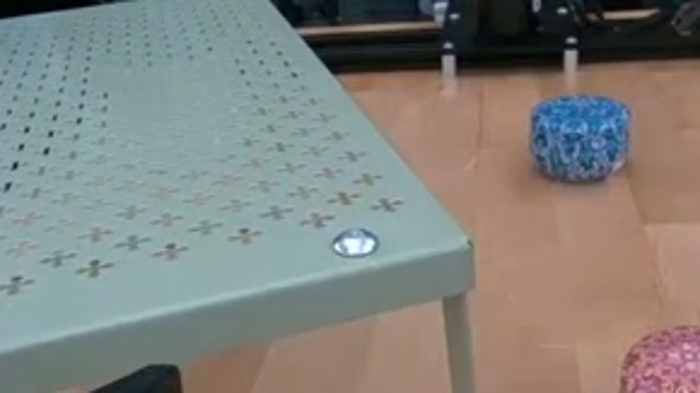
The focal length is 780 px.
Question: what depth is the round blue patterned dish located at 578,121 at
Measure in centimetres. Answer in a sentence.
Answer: The camera is 48.8 cm from the round blue patterned dish located at 578,121.

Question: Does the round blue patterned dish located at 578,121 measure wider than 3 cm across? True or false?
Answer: true

